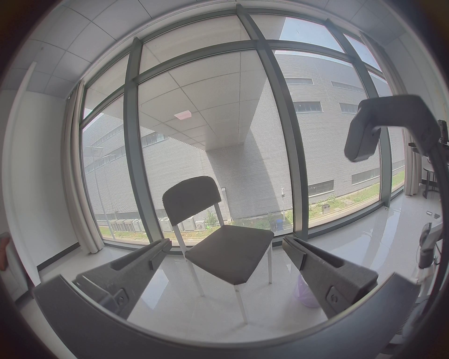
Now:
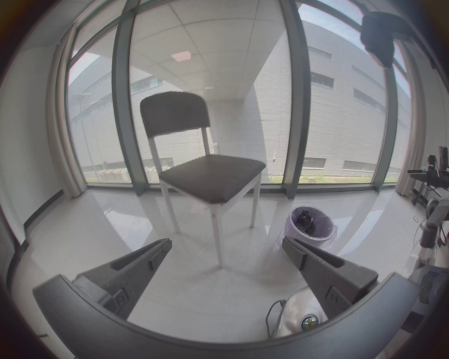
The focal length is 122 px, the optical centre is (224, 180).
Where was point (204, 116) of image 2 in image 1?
[215, 193]
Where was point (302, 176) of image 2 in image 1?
[311, 221]
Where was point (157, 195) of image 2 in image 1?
[177, 258]
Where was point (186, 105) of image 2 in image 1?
[199, 189]
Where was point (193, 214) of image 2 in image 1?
[213, 277]
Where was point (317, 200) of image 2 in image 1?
[330, 239]
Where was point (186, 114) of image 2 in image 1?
[200, 197]
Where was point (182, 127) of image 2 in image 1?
[198, 209]
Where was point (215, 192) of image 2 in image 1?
[236, 275]
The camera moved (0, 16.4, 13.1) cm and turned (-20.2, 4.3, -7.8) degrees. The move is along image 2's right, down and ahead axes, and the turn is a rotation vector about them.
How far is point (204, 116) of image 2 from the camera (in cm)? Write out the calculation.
In image 1: (215, 193)
Lens distortion: too large to triangulate
Depth ≈ 64.7 cm
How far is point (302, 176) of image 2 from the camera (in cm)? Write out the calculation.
In image 1: (311, 221)
Lens distortion: too large to triangulate
Depth ≈ 105.5 cm
